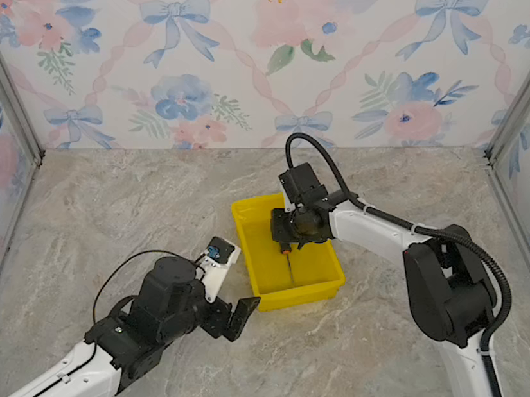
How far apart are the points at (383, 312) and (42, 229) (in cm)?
75.7
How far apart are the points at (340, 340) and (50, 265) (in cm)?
61.9
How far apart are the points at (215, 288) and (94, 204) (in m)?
0.531
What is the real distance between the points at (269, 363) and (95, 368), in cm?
41.7
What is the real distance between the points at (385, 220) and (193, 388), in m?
0.459
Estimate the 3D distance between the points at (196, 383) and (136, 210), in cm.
42.5
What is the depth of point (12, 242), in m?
1.109
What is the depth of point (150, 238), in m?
1.065
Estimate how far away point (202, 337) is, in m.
0.921
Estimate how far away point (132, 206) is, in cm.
112.2
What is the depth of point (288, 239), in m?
0.962
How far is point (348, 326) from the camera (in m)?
0.935
